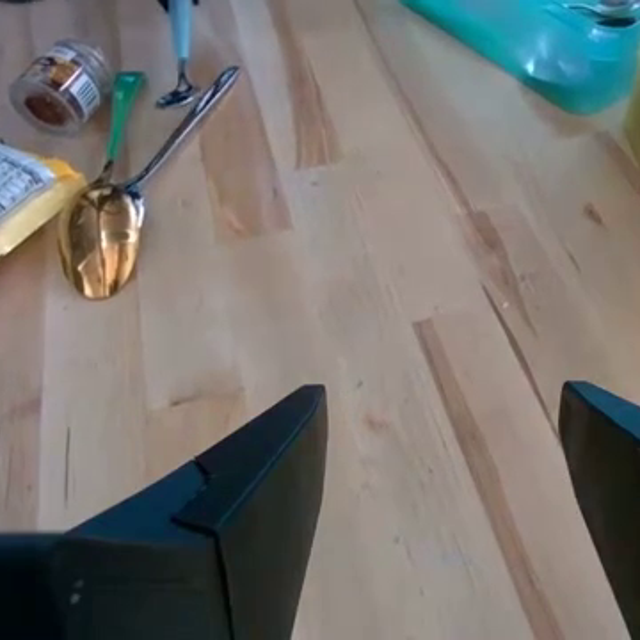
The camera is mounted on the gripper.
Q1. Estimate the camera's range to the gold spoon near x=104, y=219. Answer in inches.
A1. Somewhere near 12.3 in.

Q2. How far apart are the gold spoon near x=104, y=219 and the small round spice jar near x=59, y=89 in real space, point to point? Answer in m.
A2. Roughly 0.103 m in a straight line.

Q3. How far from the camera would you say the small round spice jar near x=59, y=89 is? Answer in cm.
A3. Close to 34.8 cm.

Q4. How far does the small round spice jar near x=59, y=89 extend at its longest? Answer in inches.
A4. Probably 2.4 in.

